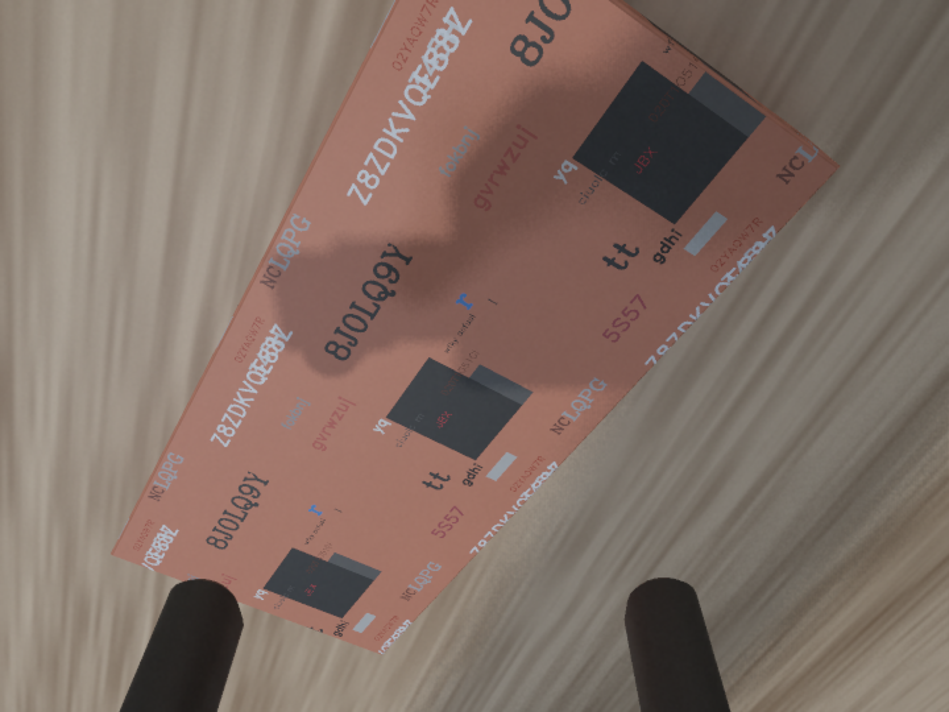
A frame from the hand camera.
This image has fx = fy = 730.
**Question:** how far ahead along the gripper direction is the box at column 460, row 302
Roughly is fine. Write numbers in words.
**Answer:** six centimetres

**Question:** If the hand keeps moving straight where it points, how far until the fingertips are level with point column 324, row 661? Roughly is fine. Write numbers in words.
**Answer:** eight centimetres

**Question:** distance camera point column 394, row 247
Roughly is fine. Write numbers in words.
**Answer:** sixteen centimetres

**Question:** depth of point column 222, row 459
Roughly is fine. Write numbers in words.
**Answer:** nineteen centimetres

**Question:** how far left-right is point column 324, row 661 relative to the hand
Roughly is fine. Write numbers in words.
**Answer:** left: five centimetres

